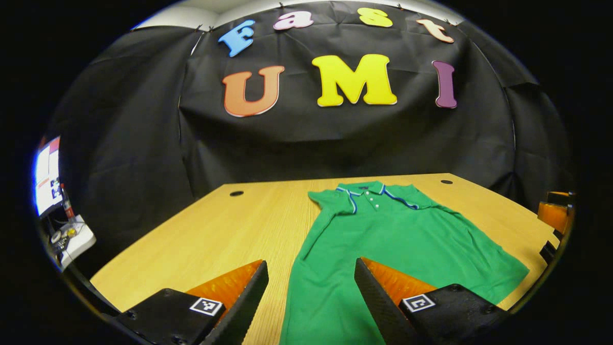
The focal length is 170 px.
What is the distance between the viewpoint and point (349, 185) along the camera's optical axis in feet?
1.69

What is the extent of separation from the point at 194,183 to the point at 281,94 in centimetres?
69.4

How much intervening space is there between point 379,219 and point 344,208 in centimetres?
9.0

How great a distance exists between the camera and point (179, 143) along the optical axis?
686mm

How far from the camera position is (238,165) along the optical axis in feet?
2.40

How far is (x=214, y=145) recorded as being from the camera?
70.8 cm

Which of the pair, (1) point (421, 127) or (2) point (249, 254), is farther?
(1) point (421, 127)

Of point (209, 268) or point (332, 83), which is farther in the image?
point (332, 83)

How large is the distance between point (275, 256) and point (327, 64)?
0.78 meters

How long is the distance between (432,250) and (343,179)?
458 millimetres

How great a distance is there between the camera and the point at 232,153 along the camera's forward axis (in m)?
0.72

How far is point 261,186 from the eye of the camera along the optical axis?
0.61 m

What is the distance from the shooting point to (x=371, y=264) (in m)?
0.10

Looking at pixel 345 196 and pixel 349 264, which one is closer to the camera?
pixel 349 264

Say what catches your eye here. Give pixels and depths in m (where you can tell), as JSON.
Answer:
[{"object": "wooden table", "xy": [229, 238], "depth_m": 0.299}, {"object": "small white table", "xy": [77, 241]}, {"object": "green shirt", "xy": [392, 248], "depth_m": 0.230}, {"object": "black cloth wall", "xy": [340, 140], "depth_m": 0.641}, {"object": "lit screen", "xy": [45, 172]}, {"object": "collar", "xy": [364, 189], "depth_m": 0.478}]

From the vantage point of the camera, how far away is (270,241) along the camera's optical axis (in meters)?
0.30

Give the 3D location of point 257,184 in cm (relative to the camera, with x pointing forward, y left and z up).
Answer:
(64.7, 20.1, -5.2)

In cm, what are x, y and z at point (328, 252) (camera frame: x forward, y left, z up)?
(25.2, -3.7, -15.6)
